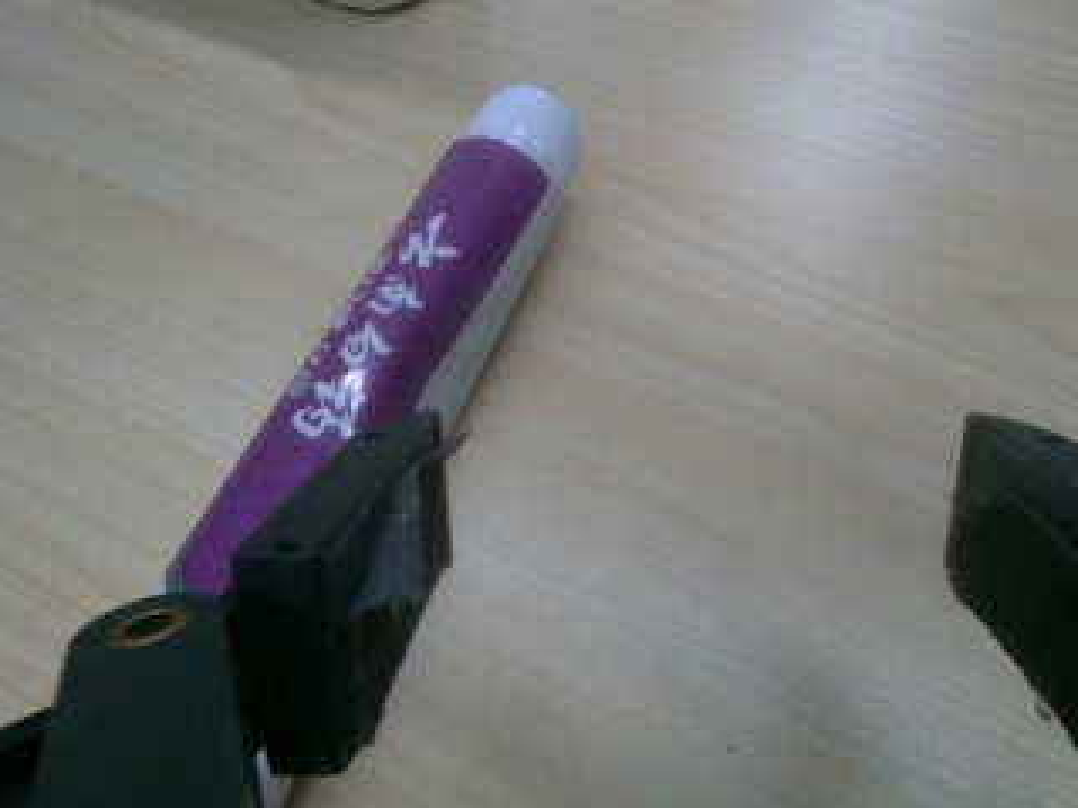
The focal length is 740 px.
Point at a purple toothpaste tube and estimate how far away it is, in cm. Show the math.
Location: (400, 353)
Opposite edges: (331, 322), (460, 409)
Apparent size = √((460 − 331)² + (409 − 322)²) = 156 px
True size ≈ 3.0 cm
Distance from the camera = focal length × true size ÷ apparent size = 740 × 3.0 ÷ 156 = 14.2 cm
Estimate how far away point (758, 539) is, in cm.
14.7
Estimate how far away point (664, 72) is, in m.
0.235
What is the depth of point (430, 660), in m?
0.132
